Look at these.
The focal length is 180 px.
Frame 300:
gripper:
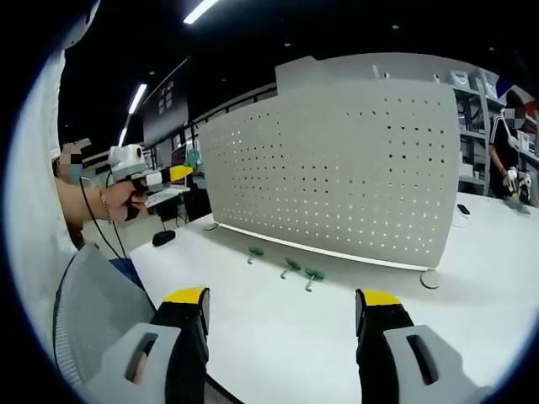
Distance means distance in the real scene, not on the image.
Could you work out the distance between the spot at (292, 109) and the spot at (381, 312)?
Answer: 37.4 centimetres
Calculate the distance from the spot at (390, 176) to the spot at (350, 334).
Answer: 27.2 centimetres
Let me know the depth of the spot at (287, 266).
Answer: 38.5 centimetres
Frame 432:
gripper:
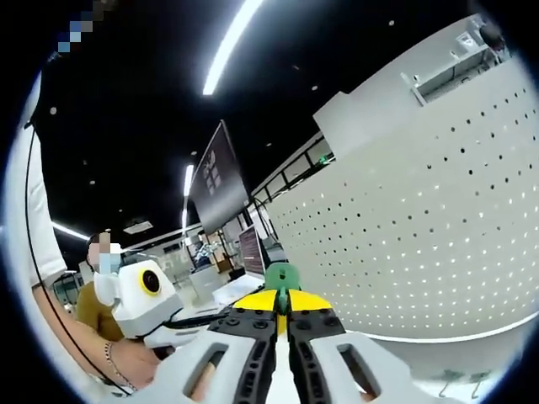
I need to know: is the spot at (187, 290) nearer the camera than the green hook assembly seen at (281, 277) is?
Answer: nope
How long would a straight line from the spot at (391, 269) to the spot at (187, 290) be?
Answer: 536.7 centimetres
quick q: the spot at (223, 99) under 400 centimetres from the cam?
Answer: yep
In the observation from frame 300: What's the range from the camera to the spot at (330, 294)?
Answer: 28.8 centimetres
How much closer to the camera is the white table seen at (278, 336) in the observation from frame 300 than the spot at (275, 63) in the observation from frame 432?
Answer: 146.8 centimetres
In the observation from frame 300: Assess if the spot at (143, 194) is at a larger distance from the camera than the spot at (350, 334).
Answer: yep
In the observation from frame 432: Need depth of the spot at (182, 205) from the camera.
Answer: 426.9 centimetres
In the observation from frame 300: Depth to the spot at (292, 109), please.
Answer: 33.7 centimetres
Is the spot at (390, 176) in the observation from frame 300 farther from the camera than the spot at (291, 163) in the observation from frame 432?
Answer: nope
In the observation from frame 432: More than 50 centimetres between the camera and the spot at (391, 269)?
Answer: nope
